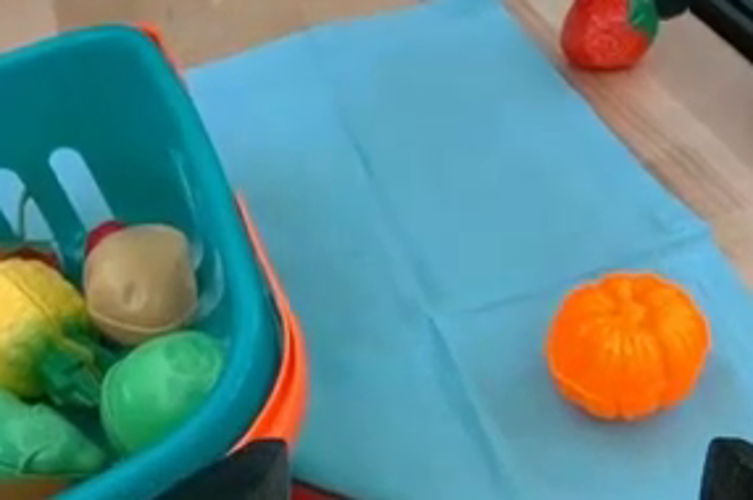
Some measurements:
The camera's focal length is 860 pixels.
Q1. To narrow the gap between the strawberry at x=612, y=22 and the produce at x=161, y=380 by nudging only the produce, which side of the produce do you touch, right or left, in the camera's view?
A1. left

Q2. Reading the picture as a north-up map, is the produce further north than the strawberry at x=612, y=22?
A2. no

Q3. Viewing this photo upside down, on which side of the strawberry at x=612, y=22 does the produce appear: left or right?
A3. right

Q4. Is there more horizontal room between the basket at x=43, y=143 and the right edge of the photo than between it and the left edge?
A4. yes

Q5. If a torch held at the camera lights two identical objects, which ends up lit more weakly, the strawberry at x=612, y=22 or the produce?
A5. the strawberry

